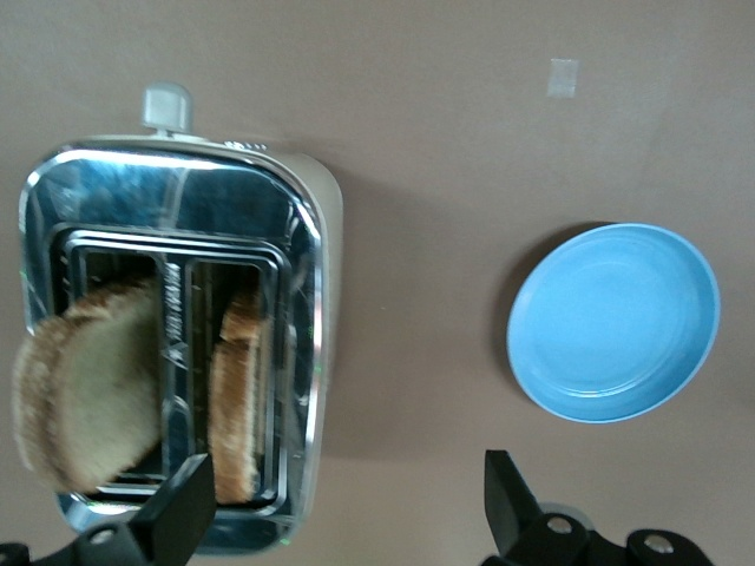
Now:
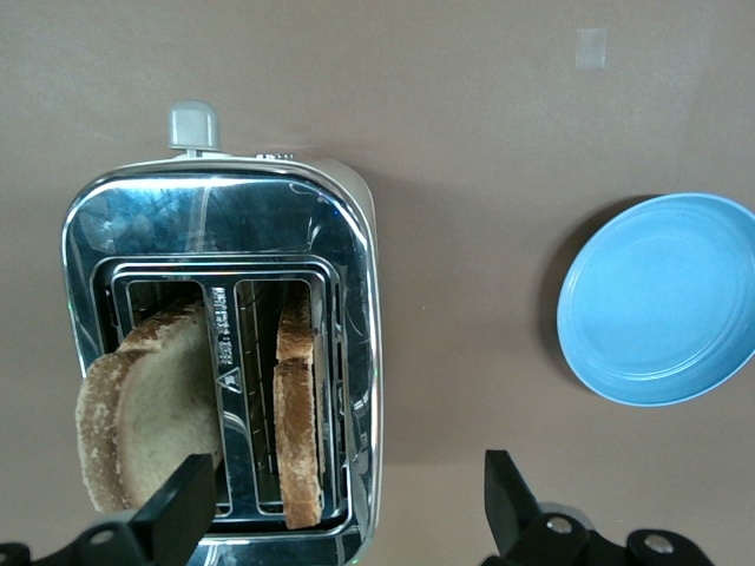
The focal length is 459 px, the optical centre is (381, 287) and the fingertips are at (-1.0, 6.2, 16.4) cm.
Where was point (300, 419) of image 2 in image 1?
[236, 396]
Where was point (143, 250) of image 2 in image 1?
[101, 221]
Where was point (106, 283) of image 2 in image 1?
[62, 249]
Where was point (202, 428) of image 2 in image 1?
[145, 400]
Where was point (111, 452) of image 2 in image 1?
[47, 411]
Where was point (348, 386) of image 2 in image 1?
[293, 373]
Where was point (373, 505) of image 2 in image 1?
[307, 491]
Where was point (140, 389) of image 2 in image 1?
[84, 354]
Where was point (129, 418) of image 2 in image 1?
[69, 380]
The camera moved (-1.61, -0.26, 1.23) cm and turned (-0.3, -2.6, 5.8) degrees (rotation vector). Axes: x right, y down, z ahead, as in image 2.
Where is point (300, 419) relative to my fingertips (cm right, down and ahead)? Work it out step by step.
Same point in image 1: (236, 396)
Lens distortion: small
With the camera's turn undone = (236, 396) rotated by (0.3, 2.6, -5.8) degrees = (270, 405)
Disparity in x = 270 - 300 = -30 px
Pixels from centre = 270 - 381 = -111 px
Depth = (focal length * move right - pixels from centre * move ahead) / disparity = (459 * (-1.61) - (-111) * 1.23) / (-30) = (-738.99 - (-136.53)) / (-30) = -602.46 / (-30) = 20.1 cm
Right of the camera = (x - centre x) * depth / focal length = (300 - 381) * 20.1 / 459 = -3.5 cm
Down from the camera = (y - centre y) * depth / focal length = (419 - 287) * 20.1 / 459 = 5.8 cm
Offset = (right, down, depth) - fingertips = (-3.5, 5.8, 20.1) - (-1.0, 6.2, 16.4) = (-2.5, -0.4, 3.7) cm
Would closing now pinch that exact spot? no
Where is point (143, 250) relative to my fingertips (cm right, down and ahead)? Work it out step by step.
Same point in image 1: (101, 221)
Lens distortion: small
With the camera's turn undone = (101, 221) rotated by (0.3, 2.6, -5.8) degrees = (123, 247)
Disparity in x = 123 - 143 = -20 px
Pixels from centre = 123 - 381 = -258 px
Depth = (focal length * move right - pixels from centre * move ahead) / disparity = (459 * (-1.61) - (-258) * 1.23) / (-20) = (-738.99 - (-317.34)) / (-20) = -421.65 / (-20) = 21.1 cm
Right of the camera ~ -11.1 cm
Down from the camera ~ -1.7 cm
Offset = (right, down, depth) - fingertips = (-11.1, -1.7, 21.1) - (-1.0, 6.2, 16.4) = (-10.1, -7.9, 4.7) cm
Would closing now pinch that exact spot? no
